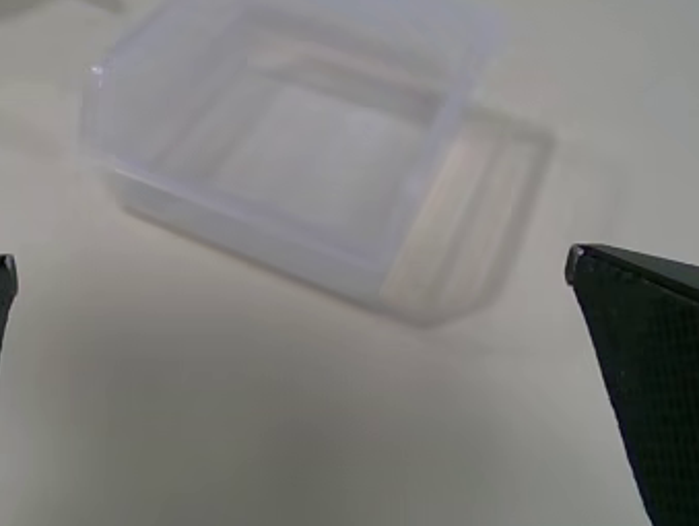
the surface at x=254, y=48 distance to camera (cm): 33
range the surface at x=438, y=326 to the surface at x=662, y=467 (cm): 16
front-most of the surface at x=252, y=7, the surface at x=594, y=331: surface at x=594, y=331
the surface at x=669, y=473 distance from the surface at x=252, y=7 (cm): 30
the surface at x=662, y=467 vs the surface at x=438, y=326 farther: surface at x=438, y=326
